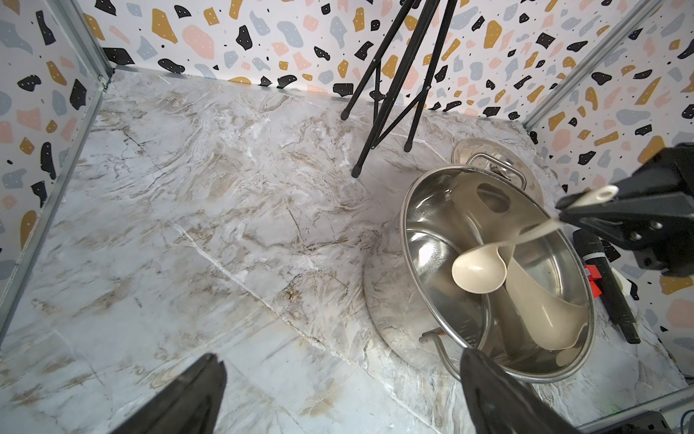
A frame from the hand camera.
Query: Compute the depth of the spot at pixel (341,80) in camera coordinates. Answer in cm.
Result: 63 centimeters
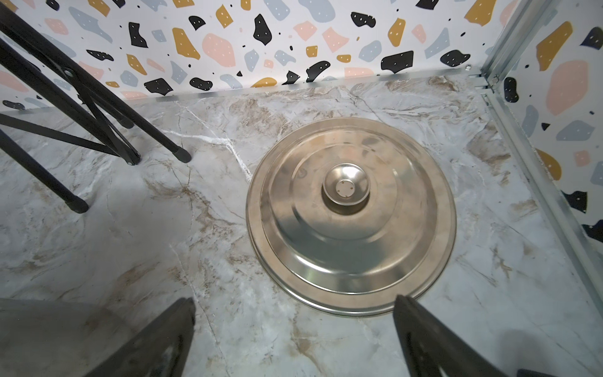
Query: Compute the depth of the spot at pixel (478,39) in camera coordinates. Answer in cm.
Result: 35 centimeters
